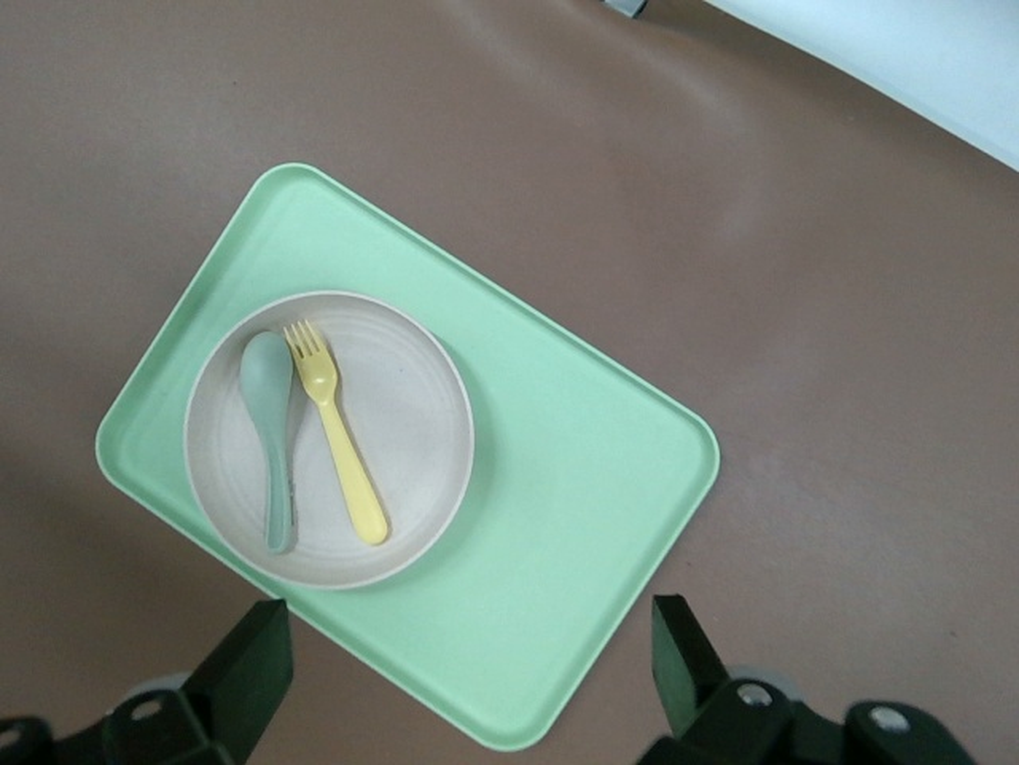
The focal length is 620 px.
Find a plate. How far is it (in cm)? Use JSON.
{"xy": [405, 405], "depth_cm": 42.9}
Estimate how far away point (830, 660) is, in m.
0.412
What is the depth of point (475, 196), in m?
0.435
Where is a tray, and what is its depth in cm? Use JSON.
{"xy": [596, 469], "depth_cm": 42.4}
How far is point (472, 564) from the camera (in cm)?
42.7
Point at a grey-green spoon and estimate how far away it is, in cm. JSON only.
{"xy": [266, 367], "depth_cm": 41.0}
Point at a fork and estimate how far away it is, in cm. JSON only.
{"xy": [316, 367], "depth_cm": 42.3}
